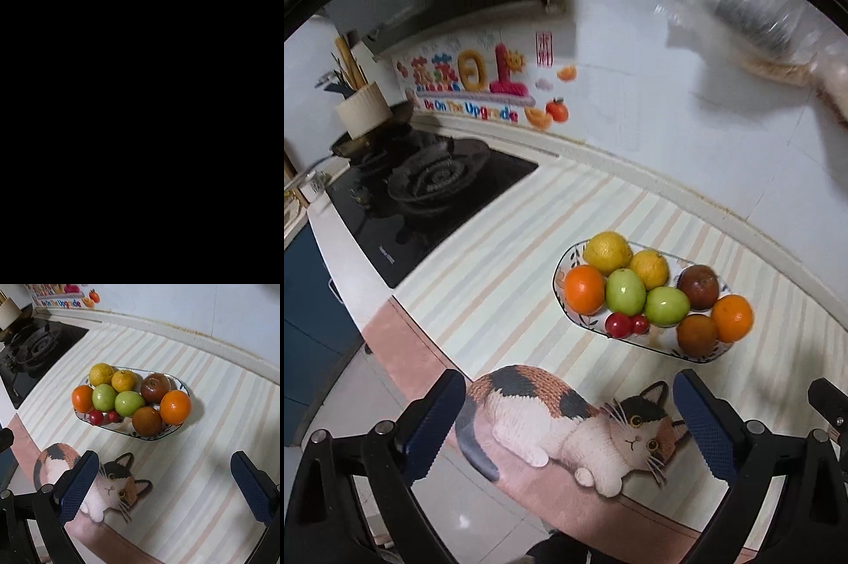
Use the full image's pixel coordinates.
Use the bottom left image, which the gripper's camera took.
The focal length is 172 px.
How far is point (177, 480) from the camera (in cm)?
29.7
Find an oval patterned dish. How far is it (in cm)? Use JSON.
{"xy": [178, 382], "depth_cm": 37.1}
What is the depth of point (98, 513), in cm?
27.1
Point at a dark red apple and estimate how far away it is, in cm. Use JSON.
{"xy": [156, 388], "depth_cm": 32.8}
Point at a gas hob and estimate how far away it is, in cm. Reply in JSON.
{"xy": [33, 347], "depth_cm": 55.4}
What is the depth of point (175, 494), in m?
0.284
